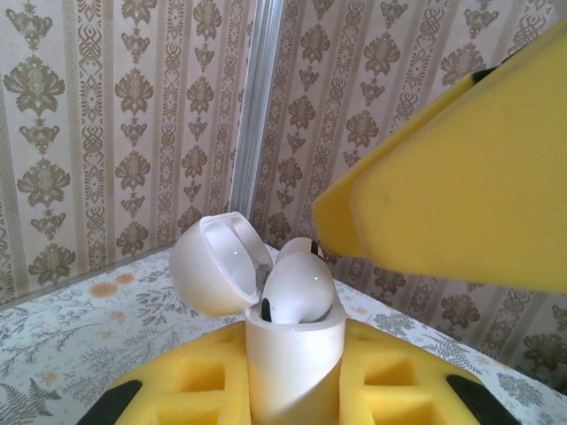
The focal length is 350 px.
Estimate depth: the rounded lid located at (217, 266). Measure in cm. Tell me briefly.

6.3 cm.

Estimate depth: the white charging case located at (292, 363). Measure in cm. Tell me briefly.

6.4 cm.

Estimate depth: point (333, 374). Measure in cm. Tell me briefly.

6.7 cm.

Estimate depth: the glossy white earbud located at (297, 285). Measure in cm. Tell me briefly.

7.3 cm.

